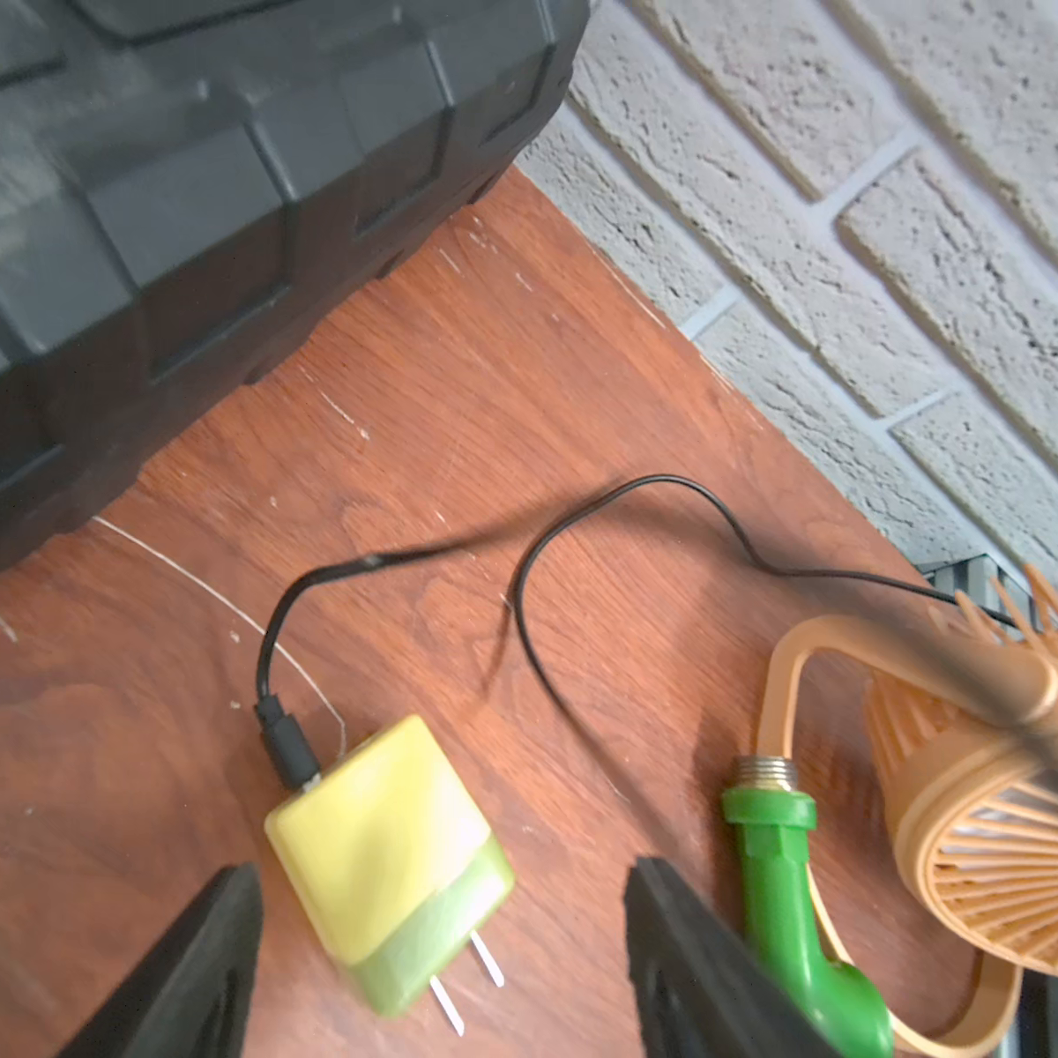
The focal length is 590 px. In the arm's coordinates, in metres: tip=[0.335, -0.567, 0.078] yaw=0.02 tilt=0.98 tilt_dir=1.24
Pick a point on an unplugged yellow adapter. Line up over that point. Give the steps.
Unplugged yellow adapter: at (384, 825)
Spot straight below the gripper: (370, 859)
Offset right in the picture ≈ 0.003 m
Offset up in the picture ≈ 0.006 m
Picture right, in the arm's axes = (cos(yaw), sin(yaw)) = (cos(0.02), sin(0.02)) = (1.000, 0.020)
Picture up, in the arm's axes = (-sin(yaw), cos(yaw)) = (-0.020, 1.000)
Move = offset right × picture right + offset up × picture up = 0.003 × (1.000, 0.020) + 0.006 × (-0.020, 1.000) = (0.003, 0.006) m
Goal = tip + move = (0.335, -0.567) + (0.003, 0.006) = (0.338, -0.561) m
Length of the move = √(0.003² + 0.006²) = 0.007 m
Lined up before moving (within 0.02 m)? 0.007 < 0.02, so yes
